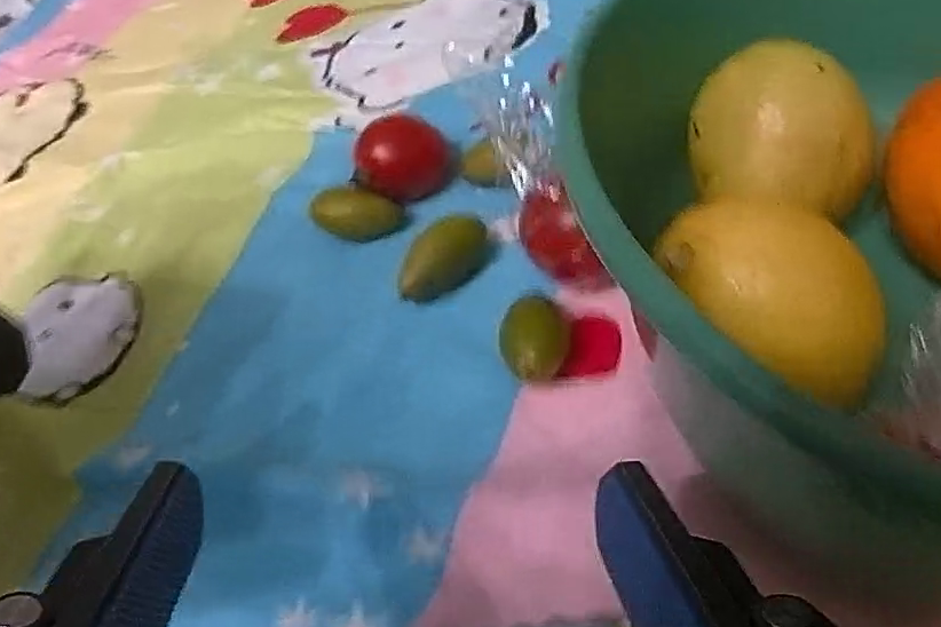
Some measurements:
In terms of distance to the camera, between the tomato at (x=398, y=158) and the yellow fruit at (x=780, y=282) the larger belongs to the tomato.
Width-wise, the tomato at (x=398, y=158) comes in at 0.035 metres.
